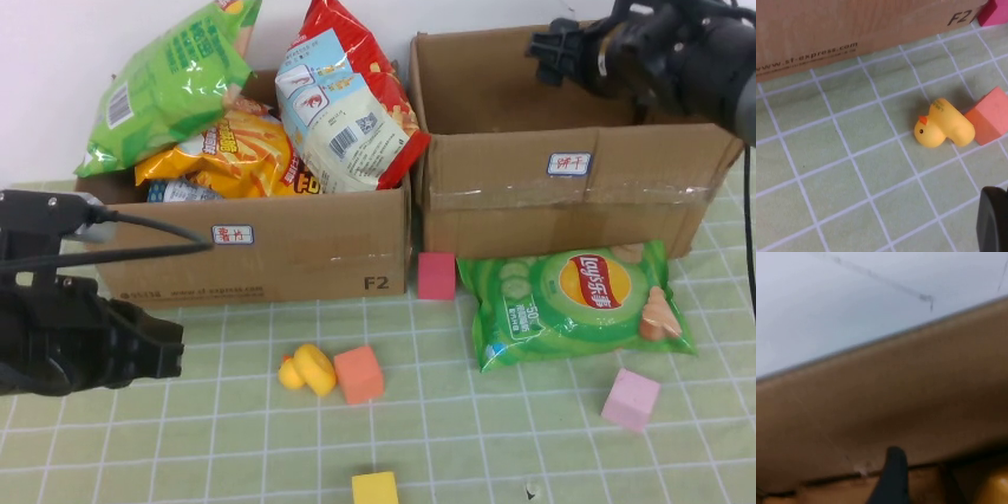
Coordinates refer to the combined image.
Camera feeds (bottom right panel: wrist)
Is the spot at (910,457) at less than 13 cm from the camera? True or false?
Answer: False.
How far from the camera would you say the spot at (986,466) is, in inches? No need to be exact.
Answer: The depth is 12 in.
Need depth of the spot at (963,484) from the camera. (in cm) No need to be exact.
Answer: Roughly 29 cm from the viewpoint.
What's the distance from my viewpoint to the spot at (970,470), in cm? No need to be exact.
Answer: It's roughly 30 cm from the lens.
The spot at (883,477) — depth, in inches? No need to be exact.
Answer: It's 4 in away.
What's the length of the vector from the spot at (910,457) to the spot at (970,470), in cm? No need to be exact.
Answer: About 7 cm apart.
